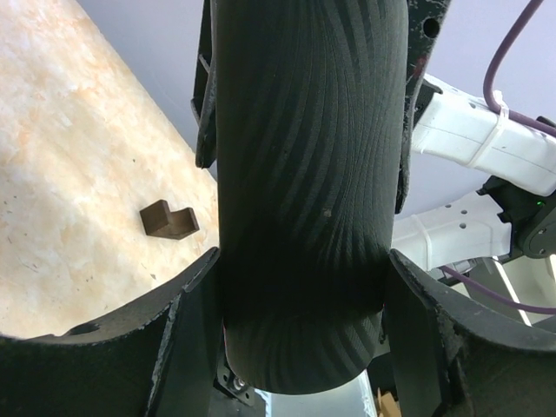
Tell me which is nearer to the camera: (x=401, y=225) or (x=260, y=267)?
(x=260, y=267)

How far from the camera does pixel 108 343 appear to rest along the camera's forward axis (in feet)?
0.199

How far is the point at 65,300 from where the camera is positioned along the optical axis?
0.940 feet

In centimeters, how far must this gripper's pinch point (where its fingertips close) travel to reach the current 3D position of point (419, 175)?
64.4

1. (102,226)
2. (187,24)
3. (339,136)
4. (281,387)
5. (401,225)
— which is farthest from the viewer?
(187,24)

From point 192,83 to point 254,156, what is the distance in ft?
1.823

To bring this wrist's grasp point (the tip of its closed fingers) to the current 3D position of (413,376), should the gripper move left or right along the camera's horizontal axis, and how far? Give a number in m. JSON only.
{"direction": "right", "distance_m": 0.026}

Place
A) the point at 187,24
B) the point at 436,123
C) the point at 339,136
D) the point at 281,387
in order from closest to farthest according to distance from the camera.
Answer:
the point at 339,136, the point at 281,387, the point at 436,123, the point at 187,24

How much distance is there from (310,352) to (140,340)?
74mm

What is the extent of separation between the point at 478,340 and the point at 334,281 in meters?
0.064

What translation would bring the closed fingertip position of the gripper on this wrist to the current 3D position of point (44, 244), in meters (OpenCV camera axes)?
(-0.186, 0.008, 0.144)

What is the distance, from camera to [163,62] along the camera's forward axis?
1.987 feet

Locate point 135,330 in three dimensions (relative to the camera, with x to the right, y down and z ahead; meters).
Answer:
(-0.027, 0.023, 0.072)

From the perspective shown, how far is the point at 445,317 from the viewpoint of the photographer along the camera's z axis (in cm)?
7.9

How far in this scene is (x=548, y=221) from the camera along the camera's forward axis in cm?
35.7

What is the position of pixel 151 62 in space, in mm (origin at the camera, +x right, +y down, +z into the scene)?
(-199, -230, 606)

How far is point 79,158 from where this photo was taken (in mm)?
371

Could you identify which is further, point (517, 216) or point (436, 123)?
point (517, 216)

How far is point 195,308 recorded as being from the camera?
0.102m

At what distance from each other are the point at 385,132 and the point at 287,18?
4.5cm

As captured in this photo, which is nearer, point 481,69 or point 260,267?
point 260,267

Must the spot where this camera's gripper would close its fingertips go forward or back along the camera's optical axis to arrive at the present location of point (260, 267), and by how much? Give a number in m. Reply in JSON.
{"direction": "back", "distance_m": 0.022}

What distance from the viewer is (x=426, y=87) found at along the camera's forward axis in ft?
0.915

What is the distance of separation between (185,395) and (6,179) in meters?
0.272

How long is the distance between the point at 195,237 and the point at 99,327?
432 millimetres

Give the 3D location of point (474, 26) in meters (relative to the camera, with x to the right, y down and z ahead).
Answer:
(0.312, -0.288, 0.568)

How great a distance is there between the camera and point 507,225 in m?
0.376
